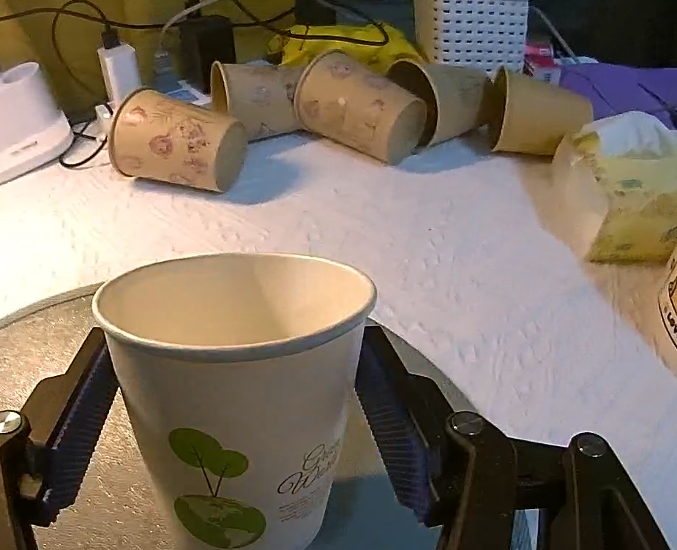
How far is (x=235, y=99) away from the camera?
313 mm

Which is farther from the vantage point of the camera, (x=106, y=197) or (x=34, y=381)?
(x=106, y=197)

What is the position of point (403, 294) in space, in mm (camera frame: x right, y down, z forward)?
(35, 11, 243)

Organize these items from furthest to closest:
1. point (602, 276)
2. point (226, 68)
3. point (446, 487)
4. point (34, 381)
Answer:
point (226, 68) → point (602, 276) → point (34, 381) → point (446, 487)

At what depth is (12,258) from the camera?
24.7 cm

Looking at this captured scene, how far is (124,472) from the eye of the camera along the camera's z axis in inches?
6.31

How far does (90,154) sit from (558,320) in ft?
1.25

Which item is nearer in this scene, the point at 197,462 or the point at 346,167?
the point at 197,462

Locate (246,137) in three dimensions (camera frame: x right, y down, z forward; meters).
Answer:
(-0.065, -0.098, 0.307)

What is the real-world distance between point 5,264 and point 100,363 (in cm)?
22.6

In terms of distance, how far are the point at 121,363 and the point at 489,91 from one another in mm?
353

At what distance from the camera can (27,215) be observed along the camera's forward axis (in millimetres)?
281

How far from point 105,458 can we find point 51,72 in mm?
370

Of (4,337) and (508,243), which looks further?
(508,243)

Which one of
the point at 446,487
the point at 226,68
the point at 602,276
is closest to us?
the point at 446,487

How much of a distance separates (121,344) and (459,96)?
0.32 metres

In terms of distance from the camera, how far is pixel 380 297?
24.1cm

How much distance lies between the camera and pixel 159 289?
115 mm

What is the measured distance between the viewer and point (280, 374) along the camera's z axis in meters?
0.09

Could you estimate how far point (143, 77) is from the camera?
353 mm

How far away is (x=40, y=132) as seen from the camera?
0.34 m

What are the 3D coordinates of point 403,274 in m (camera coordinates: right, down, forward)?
(0.037, 0.000, 0.253)

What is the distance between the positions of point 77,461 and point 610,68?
0.55 meters
